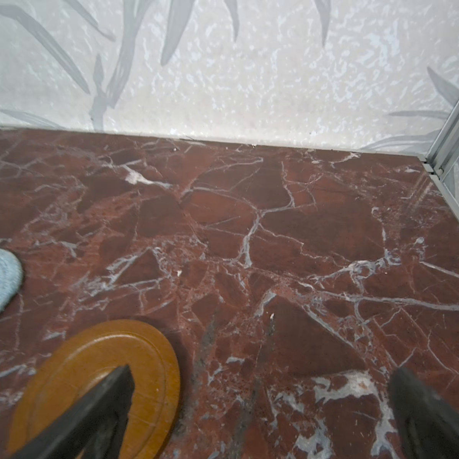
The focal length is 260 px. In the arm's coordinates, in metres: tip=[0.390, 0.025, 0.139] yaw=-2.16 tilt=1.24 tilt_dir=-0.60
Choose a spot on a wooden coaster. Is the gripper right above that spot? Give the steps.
Wooden coaster: at (117, 343)
Going straight down, the gripper lands at: (249, 437)
Gap right in the picture ≈ -0.107 m
Gap up in the picture ≈ 0.056 m
Picture right, in the arm's axes = (cos(yaw), sin(yaw)) = (cos(-2.16), sin(-2.16)) = (-0.556, -0.831)
Picture up, in the arm's axes = (-sin(yaw), cos(yaw)) = (0.831, -0.556)
Move = gap right × picture right + gap up × picture up = -0.107 × (-0.556, -0.831) + 0.056 × (0.831, -0.556) = (0.106, 0.058) m
New position = tip + move = (0.390, 0.025) + (0.106, 0.058) = (0.496, 0.083) m
Distance to move = √(0.106² + 0.058²) = 0.121 m
Lined up (within 0.02 m)? 0.121 ≥ 0.02, so no
